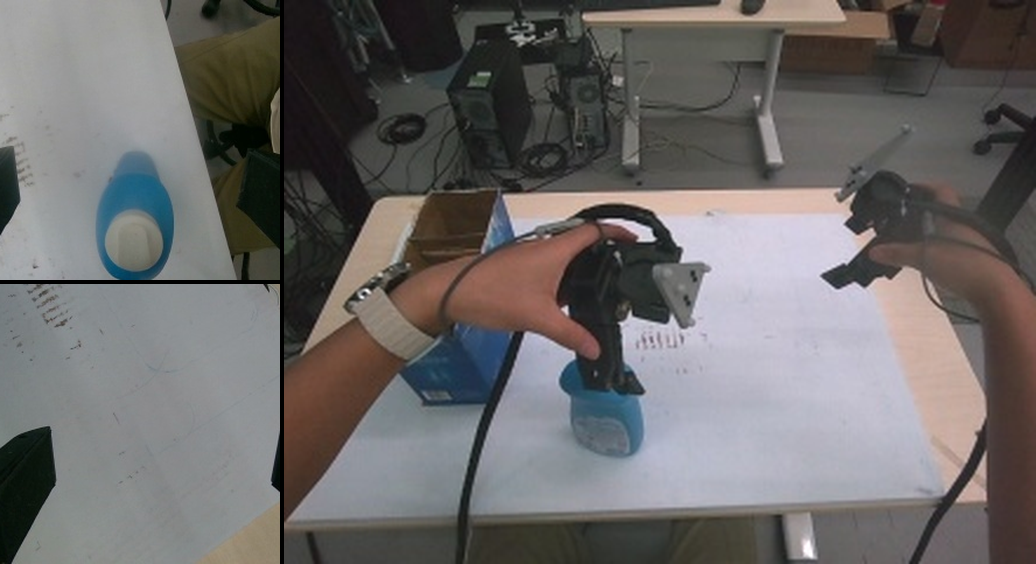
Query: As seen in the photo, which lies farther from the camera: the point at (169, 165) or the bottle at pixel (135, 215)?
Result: The point at (169, 165).
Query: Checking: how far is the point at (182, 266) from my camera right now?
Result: 33.9 cm.
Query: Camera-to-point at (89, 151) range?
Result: 33.1 cm.
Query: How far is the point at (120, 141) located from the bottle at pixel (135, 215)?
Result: 19.0 cm.
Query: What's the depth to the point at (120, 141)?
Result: 33.1 cm.
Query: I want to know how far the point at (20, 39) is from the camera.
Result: 32.2 cm.
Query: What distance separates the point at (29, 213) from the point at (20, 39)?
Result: 24.0 cm.
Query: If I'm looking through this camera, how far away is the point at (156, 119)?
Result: 33.1 cm.
